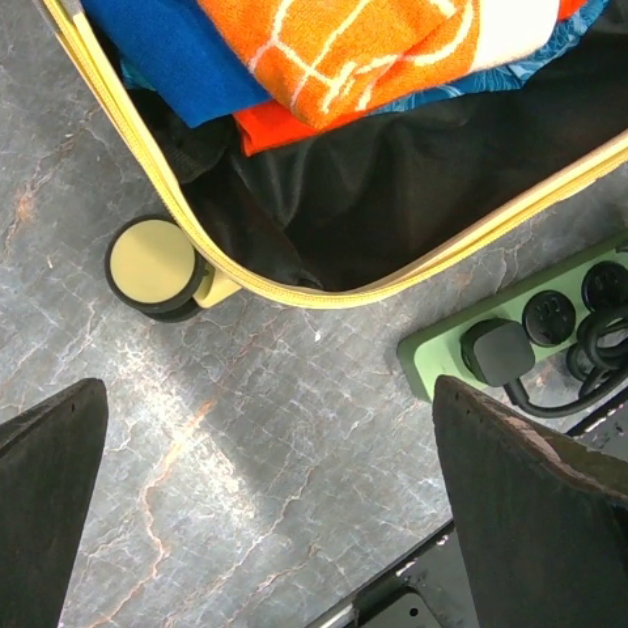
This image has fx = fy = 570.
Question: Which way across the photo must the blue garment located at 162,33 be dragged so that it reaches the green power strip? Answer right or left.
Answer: right

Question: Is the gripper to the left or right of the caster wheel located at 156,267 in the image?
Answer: right

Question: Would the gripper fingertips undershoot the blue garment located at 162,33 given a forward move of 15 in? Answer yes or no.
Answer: No.

